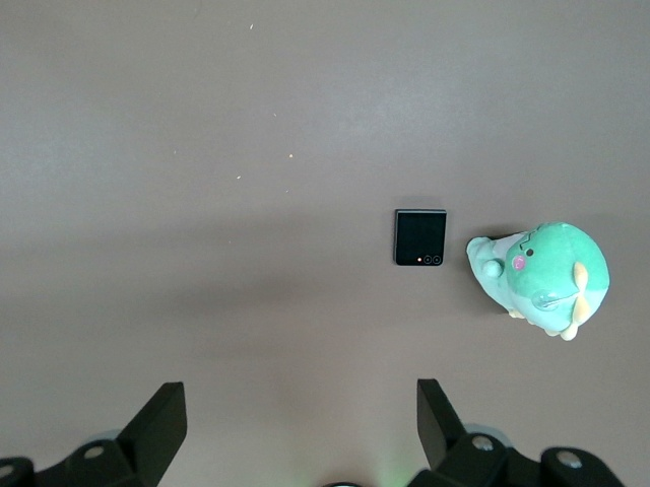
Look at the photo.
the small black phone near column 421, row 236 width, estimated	7.3 cm
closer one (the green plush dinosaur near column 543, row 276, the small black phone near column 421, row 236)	the green plush dinosaur
